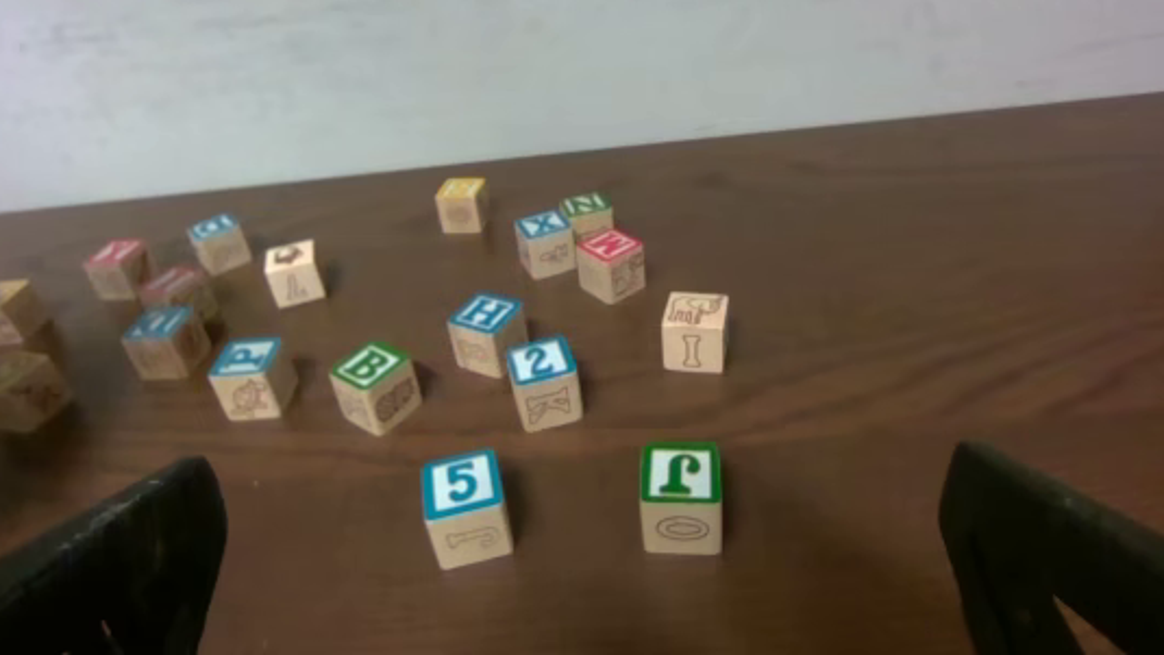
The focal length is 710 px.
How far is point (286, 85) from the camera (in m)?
0.59
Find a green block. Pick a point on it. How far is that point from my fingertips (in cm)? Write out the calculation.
Where the fingertips would meet: at (568, 519), depth ≈ 9.5 cm
Green block: at (679, 468), depth ≈ 27.1 cm
Ahead = object depth − fingertip depth = 27.1 − 9.5 = 17.6 cm
Right of the fingertips ≈ 4.2 cm
Down from the fingertips ≈ 4.5 cm
Distance = √(ahead² + right² + down²) = √(17.6² + 4.2² + 4.5²) = 18.6 cm
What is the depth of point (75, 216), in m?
0.62
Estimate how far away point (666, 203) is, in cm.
52.4
